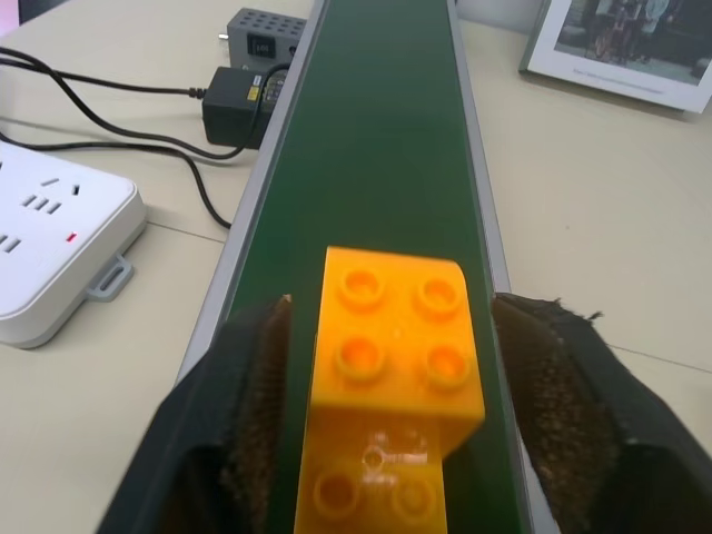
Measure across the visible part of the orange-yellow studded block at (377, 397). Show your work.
Real span ~ 3.3 cm
Edges: (309, 389), (484, 410)
Span in pixels = sqrt((484 - 309)**2 + (410 - 389)**2) = 176 px
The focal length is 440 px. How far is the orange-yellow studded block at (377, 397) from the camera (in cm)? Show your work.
Depth = focal length * real span / span in pixels = 440 * 3.3 / 176 = 8.2 cm
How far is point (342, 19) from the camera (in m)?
0.272
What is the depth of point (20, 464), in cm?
15.6
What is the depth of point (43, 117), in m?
0.286
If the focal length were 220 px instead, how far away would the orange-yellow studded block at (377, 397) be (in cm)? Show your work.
Depth = focal length * real span / span in pixels = 220 * 3.3 / 176 = 4.1 cm
